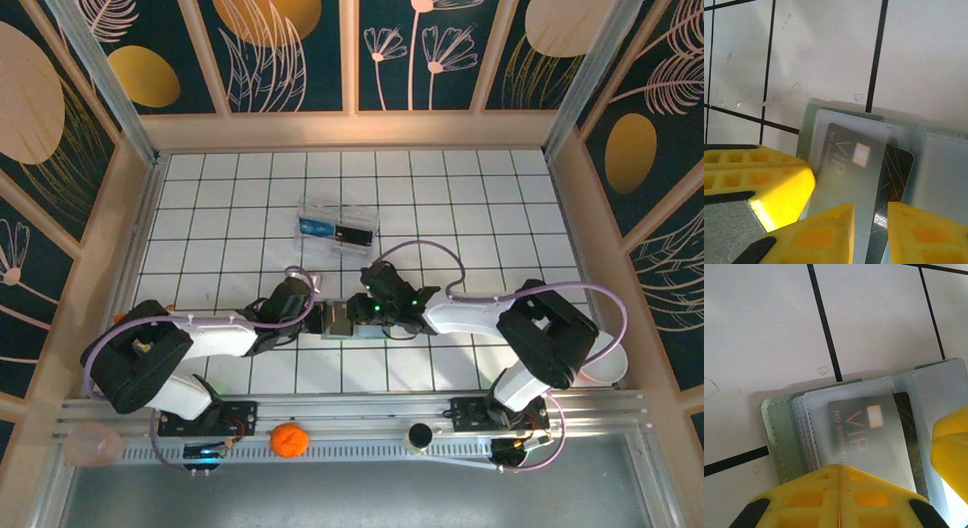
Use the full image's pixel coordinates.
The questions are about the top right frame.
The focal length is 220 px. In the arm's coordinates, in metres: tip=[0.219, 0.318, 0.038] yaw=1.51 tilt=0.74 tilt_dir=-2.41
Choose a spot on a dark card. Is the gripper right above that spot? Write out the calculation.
Dark card: at (897, 165)
Going straight down, the gripper lands at: (887, 205)
Gap right in the image ≈ 0.007 m
Gap up in the image ≈ 0.019 m
Image right, in the arm's axes = (cos(yaw), sin(yaw)) = (cos(1.51), sin(1.51)) = (0.061, 0.998)
Image up, in the arm's axes = (-sin(yaw), cos(yaw)) = (-0.998, 0.061)
Move = gap right × image right + gap up × image up = 0.007 × (0.061, 0.998) + 0.019 × (-0.998, 0.061) = (-0.019, 0.008) m
New position = tip + move = (0.219, 0.318) + (-0.019, 0.008) = (0.200, 0.326) m
Distance to move = √((-0.019)² + 0.008²) = 0.021 m
Lined up (within 0.02 m)? 0.021 ≥ 0.02, so no
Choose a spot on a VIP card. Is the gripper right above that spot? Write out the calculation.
VIP card: at (846, 151)
Going straight down, the gripper lands at: (887, 205)
Gap right in the image ≈ -0.024 m
Gap up in the image ≈ 0.026 m
Image right, in the arm's axes = (cos(yaw), sin(yaw)) = (cos(1.51), sin(1.51)) = (0.061, 0.998)
Image up, in the arm's axes = (-sin(yaw), cos(yaw)) = (-0.998, 0.061)
Move = gap right × image right + gap up × image up = -0.024 × (0.061, 0.998) + 0.026 × (-0.998, 0.061) = (-0.027, -0.022) m
New position = tip + move = (0.219, 0.318) + (-0.027, -0.022) = (0.192, 0.296) m
Distance to move = √((-0.027)² + (-0.022)²) = 0.035 m
Lined up (within 0.02 m)? 0.035 ≥ 0.02, so no
